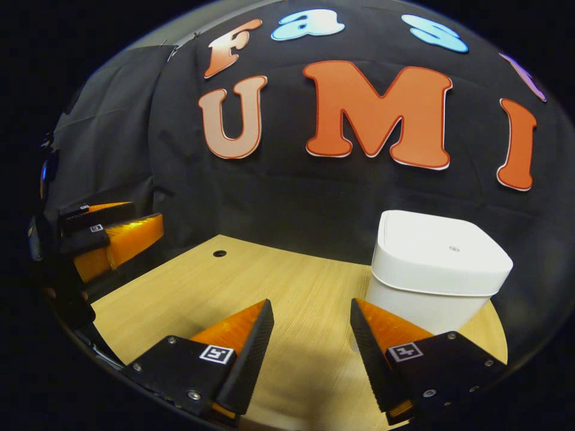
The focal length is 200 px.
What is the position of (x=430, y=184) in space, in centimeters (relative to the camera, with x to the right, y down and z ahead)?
(32.4, -8.4, 34.7)

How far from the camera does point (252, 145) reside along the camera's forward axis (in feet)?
1.624

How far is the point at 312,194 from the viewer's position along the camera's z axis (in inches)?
19.40

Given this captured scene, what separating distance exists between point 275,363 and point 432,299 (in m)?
0.262

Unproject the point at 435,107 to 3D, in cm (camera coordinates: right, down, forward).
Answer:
(30.2, -26.9, 25.3)

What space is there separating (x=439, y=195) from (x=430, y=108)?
0.233m

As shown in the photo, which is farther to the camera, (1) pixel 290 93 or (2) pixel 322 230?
(2) pixel 322 230

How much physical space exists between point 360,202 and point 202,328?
477mm

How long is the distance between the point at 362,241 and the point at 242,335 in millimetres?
464

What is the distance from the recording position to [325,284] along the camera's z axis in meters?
0.424

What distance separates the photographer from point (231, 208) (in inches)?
25.12

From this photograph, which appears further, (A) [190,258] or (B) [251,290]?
(A) [190,258]

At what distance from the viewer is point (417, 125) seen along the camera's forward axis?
29.5 cm

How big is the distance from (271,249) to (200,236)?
33.8cm

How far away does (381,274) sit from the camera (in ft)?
0.626

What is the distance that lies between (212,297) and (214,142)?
0.503 m

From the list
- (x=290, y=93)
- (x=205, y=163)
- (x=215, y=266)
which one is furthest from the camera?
(x=205, y=163)

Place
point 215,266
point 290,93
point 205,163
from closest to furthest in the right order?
point 290,93
point 215,266
point 205,163

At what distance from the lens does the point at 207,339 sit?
81mm

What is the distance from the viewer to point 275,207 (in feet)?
1.839

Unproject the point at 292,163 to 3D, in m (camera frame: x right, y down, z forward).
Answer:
(0.011, -0.152, 0.474)

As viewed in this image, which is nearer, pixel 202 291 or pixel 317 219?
pixel 202 291

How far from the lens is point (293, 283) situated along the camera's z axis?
0.432 m
